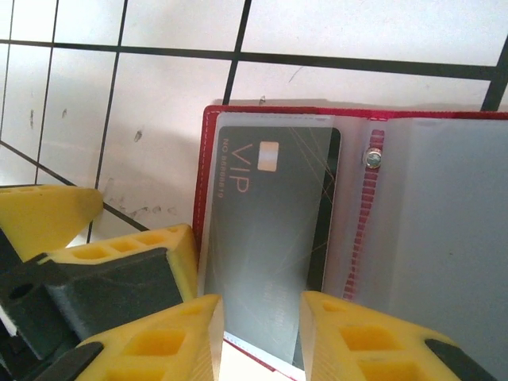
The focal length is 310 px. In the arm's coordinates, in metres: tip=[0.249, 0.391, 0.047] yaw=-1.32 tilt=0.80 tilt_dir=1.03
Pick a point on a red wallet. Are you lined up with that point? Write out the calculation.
Red wallet: pixel (208, 167)
Where the gripper would land if lowered vertically: (298, 293)
Error right in the picture ≈ -0.048 m
Error up in the picture ≈ 0.051 m
Picture right, in the arm's axes = (cos(yaw), sin(yaw)) = (cos(-1.32), sin(-1.32)) = (0.248, -0.969)
Picture up, in the arm's axes = (-sin(yaw), cos(yaw)) = (0.969, 0.248)
Move = error right × picture right + error up × picture up = -0.048 × (0.248, -0.969) + 0.051 × (0.969, 0.248) = (0.038, 0.059) m
Target = tip + move = (0.249, 0.391) + (0.038, 0.059) = (0.287, 0.450) m
Length of the move = √(0.038² + 0.059²) = 0.070 m
Lined up (within 0.02 m)? 0.070 ≥ 0.02, so no
